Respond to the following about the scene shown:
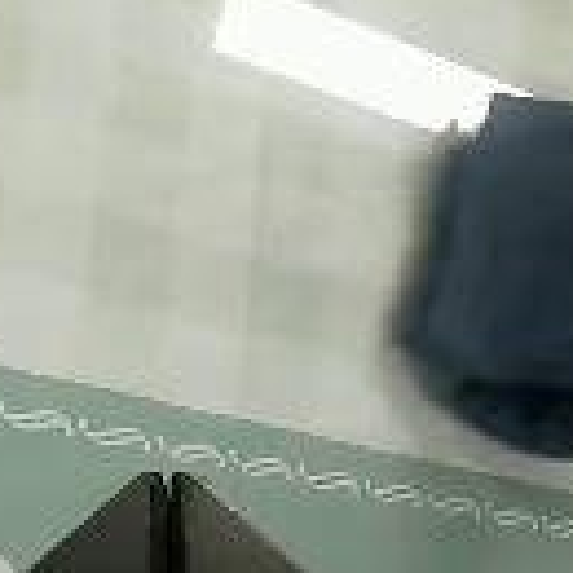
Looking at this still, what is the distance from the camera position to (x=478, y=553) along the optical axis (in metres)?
0.510

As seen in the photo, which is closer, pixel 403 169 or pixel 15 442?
pixel 15 442

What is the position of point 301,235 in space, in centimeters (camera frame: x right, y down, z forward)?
(0.7, -2.4, 50.9)

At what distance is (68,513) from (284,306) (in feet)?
0.470

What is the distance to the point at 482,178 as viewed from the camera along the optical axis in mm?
572

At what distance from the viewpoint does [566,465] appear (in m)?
0.555

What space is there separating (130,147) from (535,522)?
0.270 meters

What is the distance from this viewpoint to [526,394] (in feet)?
1.782

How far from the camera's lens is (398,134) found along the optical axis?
0.559m

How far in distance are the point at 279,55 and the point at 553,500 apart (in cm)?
26.2

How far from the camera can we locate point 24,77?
45.6 cm

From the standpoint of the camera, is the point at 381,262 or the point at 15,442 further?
the point at 381,262

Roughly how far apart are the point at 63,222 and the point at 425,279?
19.0 cm

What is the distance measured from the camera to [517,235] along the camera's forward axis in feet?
1.854

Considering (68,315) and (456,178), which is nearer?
(68,315)

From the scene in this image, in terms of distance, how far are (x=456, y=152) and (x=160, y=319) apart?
204 millimetres

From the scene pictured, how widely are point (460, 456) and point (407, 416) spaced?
0.035 metres

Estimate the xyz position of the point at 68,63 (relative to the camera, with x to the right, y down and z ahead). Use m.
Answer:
(-0.097, -0.099, 0.470)

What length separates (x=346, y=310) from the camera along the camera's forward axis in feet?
1.675

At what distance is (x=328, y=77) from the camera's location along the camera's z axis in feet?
1.788

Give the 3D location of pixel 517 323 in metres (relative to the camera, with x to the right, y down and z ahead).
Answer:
(0.116, 0.019, 0.548)
